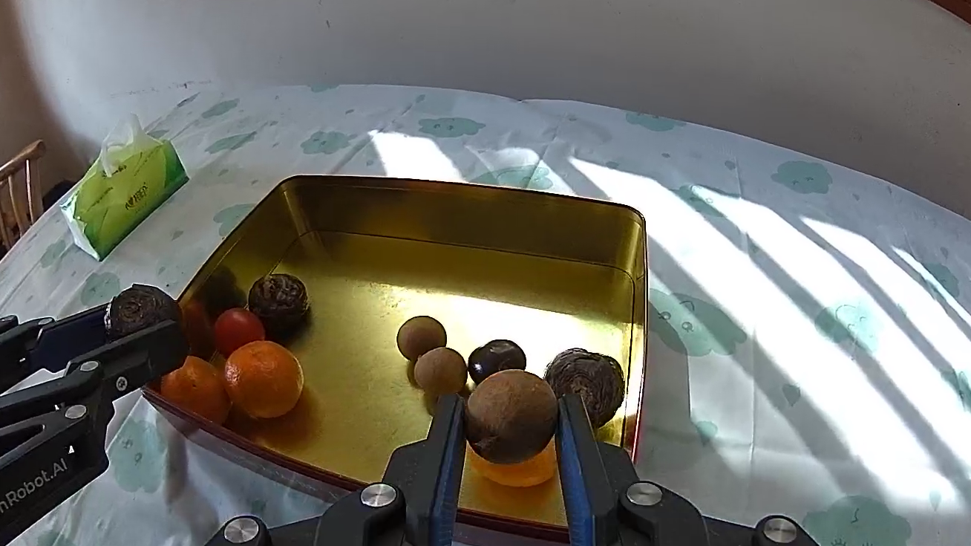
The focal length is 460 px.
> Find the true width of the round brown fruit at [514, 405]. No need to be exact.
about 2 centimeters
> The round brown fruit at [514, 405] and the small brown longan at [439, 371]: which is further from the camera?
the small brown longan
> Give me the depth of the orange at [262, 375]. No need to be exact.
about 19 centimeters
